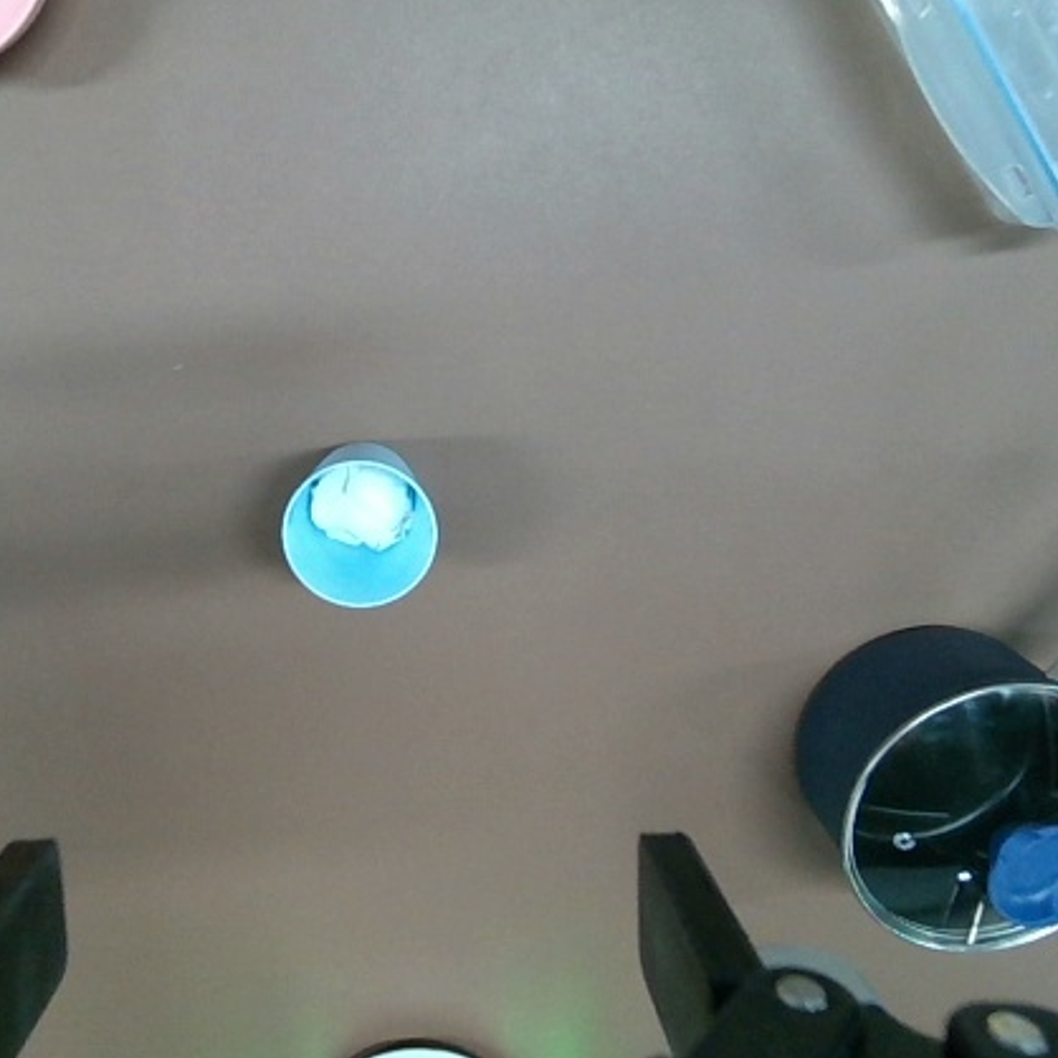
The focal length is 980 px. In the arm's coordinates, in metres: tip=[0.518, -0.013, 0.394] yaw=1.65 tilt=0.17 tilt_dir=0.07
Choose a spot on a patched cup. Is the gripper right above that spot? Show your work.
Patched cup: at (360, 530)
Going straight down, the gripper lands at: (392, 400)
Gap right in the image ≈ -0.018 m
Gap up in the image ≈ -0.066 m
Image right, in the arm's axes = (cos(yaw), sin(yaw)) = (cos(1.65), sin(1.65)) = (-0.079, 0.997)
Image up, in the arm's axes = (-sin(yaw), cos(yaw)) = (-0.997, -0.079)
Move = gap right × image right + gap up × image up = -0.018 × (-0.079, 0.997) + (-0.066) × (-0.997, -0.079) = (0.067, -0.013) m
Goal = tip + move = (0.518, -0.013) + (0.067, -0.013) = (0.585, -0.026) m
Length of the move = √(0.067² + (-0.013)²) = 0.068 m
Lined up (within 0.02 m)? 0.068 ≥ 0.02, so no
